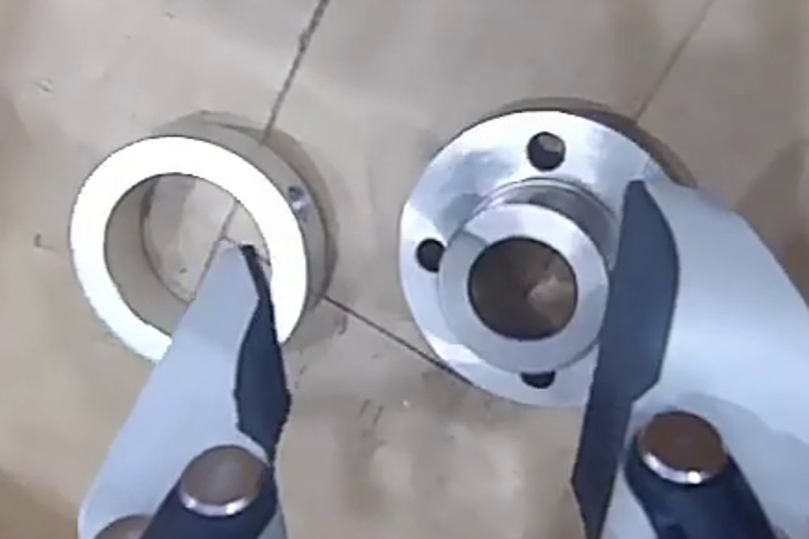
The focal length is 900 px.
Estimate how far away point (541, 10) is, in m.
0.16
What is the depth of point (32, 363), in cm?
21.0
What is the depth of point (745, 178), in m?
0.16
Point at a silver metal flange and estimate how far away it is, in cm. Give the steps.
Location: (513, 213)
Edge pixels: (464, 378), (570, 109)
Size in pixels = sqrt((570 - 464)**2 + (378 - 109)**2) = 289 px
True size ~ 5.6 cm
Distance from the camera = focal length * true size / size in pixels = 900 * 5.6 / 289 = 17.4 cm
